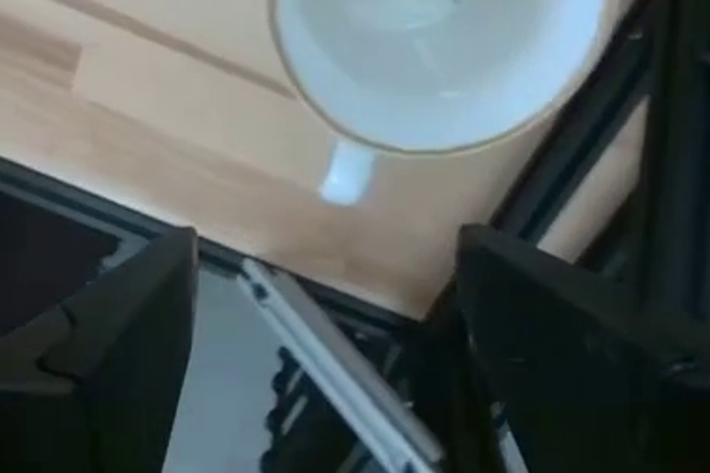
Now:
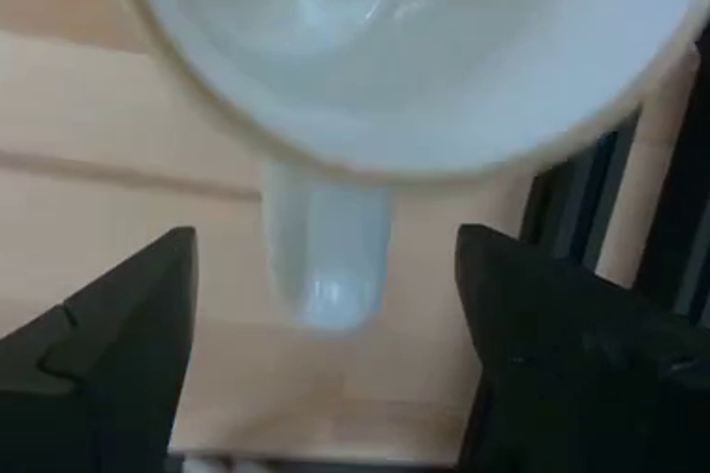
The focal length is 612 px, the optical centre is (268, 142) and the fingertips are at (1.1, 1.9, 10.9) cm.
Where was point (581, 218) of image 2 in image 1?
[548, 193]
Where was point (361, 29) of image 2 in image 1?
[429, 20]
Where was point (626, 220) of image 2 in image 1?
[590, 205]
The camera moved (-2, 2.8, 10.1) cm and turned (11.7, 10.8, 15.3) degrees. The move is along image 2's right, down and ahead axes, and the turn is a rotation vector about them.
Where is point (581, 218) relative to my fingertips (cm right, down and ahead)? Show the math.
Same point in image 1: (548, 193)
Lens distortion: small
Without the rotation = (548, 193) rotated by (-11.7, -10.8, -15.3) degrees = (444, 255)
Disparity in x = 444 − 581 = -137 px
Pixels from centre = 444 − 268 = 176 px
Depth = (focal length × move right − pixels from centre × move ahead) ÷ disparity = (612 × (-2) − 176 × 10.1) ÷ (-137) = (-1224 − 1777.6) ÷ (-137) = -3001.6 ÷ (-137) = 21.9 cm
Right of the camera = (x − centre x) × depth ÷ focal length = (581 − 268) × 21.9 ÷ 612 = 11.2 cm
Down from the camera = (y − centre y) × depth ÷ focal length = (218 − 142) × 21.9 ÷ 612 = 2.7 cm
Offset = (right, down, depth) − fingertips = (11.2, 2.7, 21.9) − (1.1, 1.9, 10.9) = (10.1, 0.8, 11.0) cm
Would the fingertips close on that exact spot? no
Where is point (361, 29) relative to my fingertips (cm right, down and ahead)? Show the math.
Same point in image 1: (429, 20)
Lens distortion: small
Without the rotation = (429, 20) rotated by (-11.7, -10.8, -15.3) degrees = (289, 126)
Disparity in y = 126 − 29 = 97 px
Pixels from centre = 126 − 142 = -16 px
Depth = (focal length × move down − pixels from centre × move ahead) ÷ disparity = (612 × 2.8 − (-16) × 10.1) ÷ 97 = (1713.6 − (-161.6)) ÷ 97 = 1875.2 ÷ 97 = 19.3 cm
Right of the camera = (x − centre x) × depth ÷ focal length = (361 − 268) × 19.3 ÷ 612 = 2.9 cm
Down from the camera = (y − centre y) × depth ÷ focal length = (29 − 142) × 19.3 ÷ 612 = -3.6 cm
Offset = (right, down, depth) − fingertips = (2.9, -3.6, 19.3) − (1.1, 1.9, 10.9) = (1.8, -5.5, 8.4) cm
Would the fingertips close on that exact spot? no
